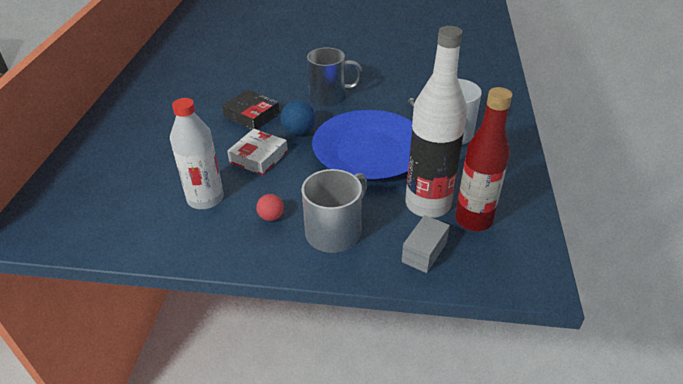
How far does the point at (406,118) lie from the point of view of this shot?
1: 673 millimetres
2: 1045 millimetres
2: 1045 millimetres

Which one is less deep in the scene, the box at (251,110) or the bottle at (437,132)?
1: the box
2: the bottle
2: the bottle

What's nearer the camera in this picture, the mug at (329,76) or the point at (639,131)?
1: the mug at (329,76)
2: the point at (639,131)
1: the mug at (329,76)

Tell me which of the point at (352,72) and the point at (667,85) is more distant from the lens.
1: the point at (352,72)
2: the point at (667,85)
2: the point at (667,85)

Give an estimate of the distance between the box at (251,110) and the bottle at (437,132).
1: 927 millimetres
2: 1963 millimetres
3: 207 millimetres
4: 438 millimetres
4: 438 millimetres

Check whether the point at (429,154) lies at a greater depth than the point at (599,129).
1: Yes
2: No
2: No

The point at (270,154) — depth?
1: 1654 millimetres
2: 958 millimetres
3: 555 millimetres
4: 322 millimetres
2: 958 millimetres

